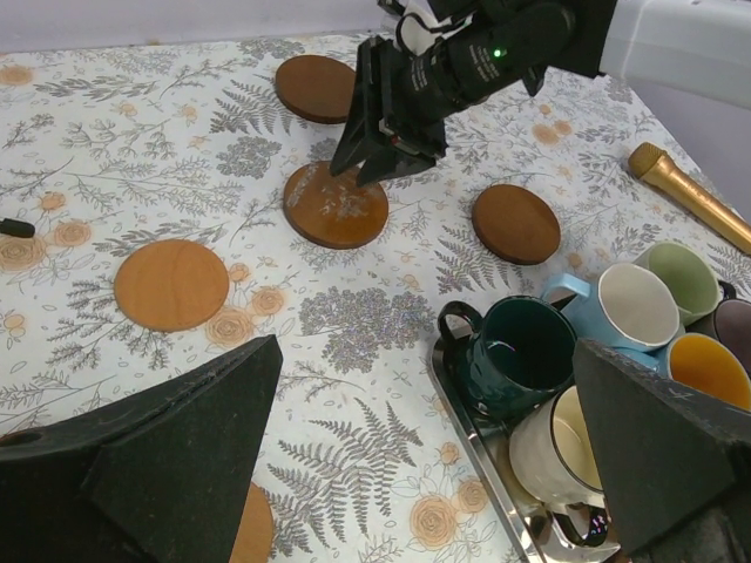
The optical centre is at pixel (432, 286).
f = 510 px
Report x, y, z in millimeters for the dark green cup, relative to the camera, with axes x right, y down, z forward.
(91, 61, 482)
